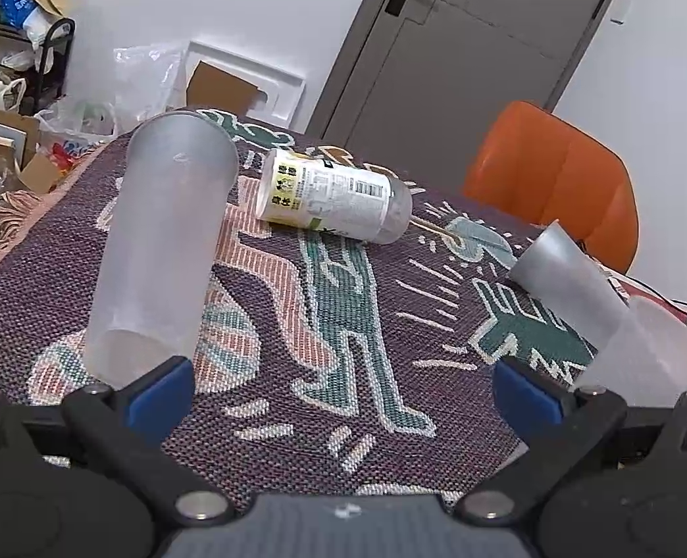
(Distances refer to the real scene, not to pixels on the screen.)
| dist the point at (408, 129) to the point at (677, 301) | 47.0in |
| the point at (114, 428) range from camera | 3.2in |
| tall frosted cup (x, y) | (160, 254) |
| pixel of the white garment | Not in the image |
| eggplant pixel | Not in frame |
| labelled bottle position in the image | (335, 204) |
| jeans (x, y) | Not in the image |
